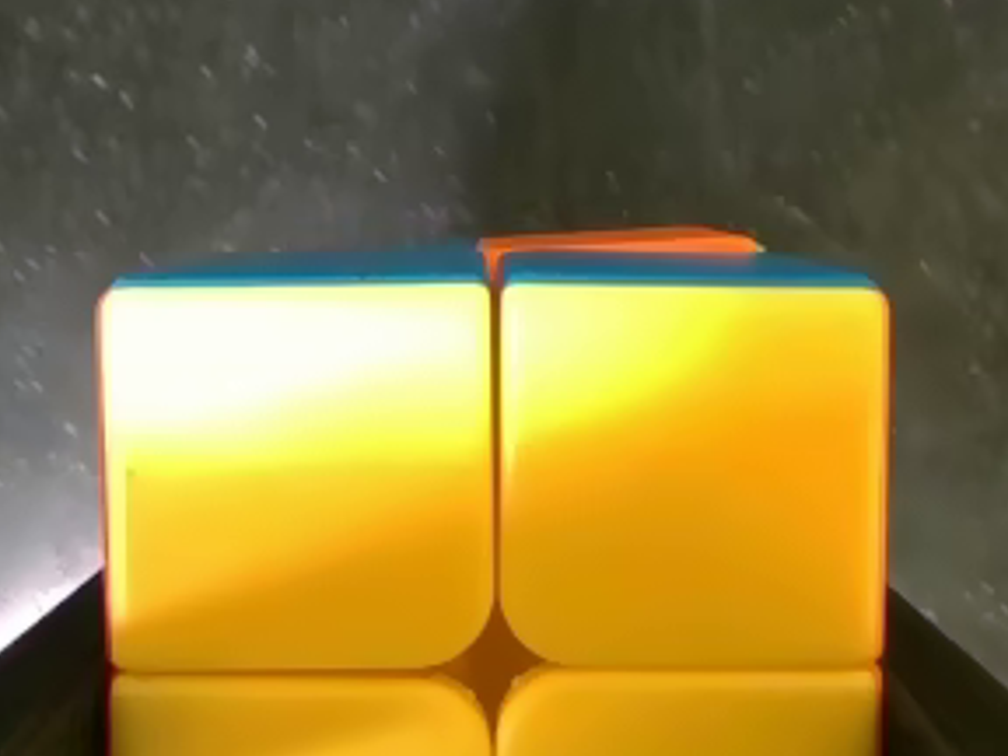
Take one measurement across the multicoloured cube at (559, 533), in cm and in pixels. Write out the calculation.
True size ≈ 5.1 cm
Edge pixels: (106, 533), (883, 533)
Size in pixels = 883 − 106 = 777 px
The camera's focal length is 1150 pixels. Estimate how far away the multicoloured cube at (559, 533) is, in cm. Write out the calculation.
Distance from the camera = focal length × true size / size in pixels = 1150 × 5.1 / 777 = 7.5 cm
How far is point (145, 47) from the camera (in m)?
0.19
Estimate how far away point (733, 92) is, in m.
0.19
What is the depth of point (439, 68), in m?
0.19
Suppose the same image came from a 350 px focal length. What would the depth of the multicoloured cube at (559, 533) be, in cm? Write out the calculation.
Distance from the camera = focal length × true size / size in pixels = 350 × 5.1 / 777 = 2.3 cm
